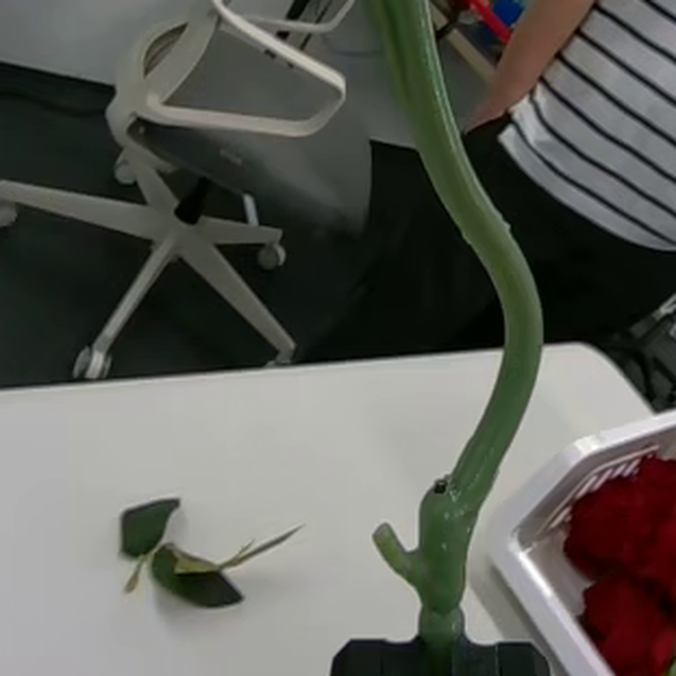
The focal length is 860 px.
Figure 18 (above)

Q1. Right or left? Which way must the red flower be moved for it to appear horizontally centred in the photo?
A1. left

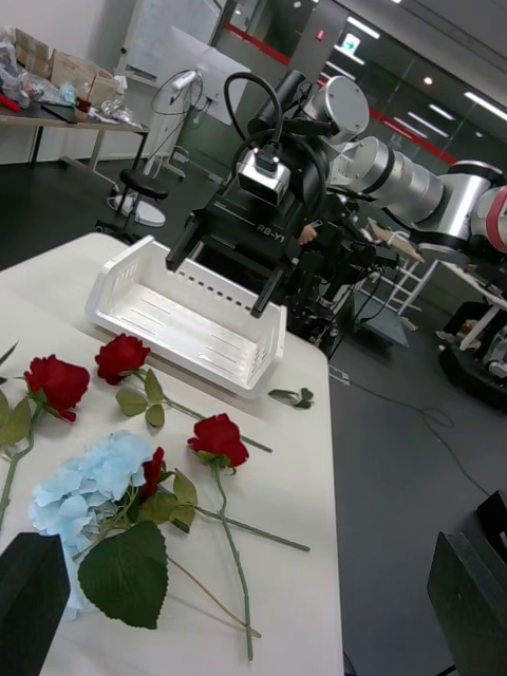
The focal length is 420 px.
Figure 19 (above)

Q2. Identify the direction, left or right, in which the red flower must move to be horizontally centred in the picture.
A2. right

